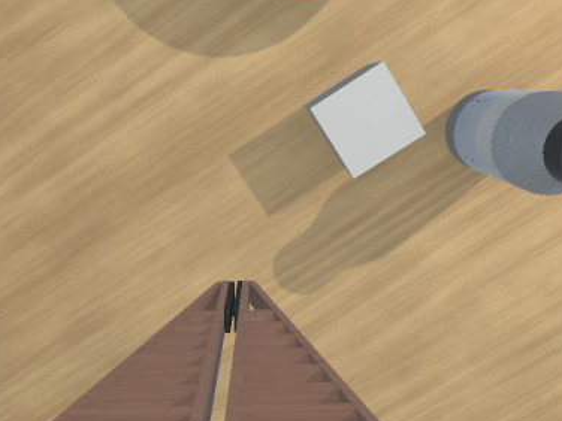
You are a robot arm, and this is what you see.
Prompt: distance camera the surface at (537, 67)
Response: Around 300 mm

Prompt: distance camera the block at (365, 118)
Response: Around 262 mm

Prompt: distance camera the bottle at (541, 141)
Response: Around 217 mm

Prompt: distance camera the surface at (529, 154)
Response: Around 223 mm

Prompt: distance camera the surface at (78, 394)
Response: Around 342 mm

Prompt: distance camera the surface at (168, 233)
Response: Around 318 mm

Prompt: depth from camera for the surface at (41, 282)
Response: Around 323 mm

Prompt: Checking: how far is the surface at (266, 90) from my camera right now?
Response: Around 299 mm

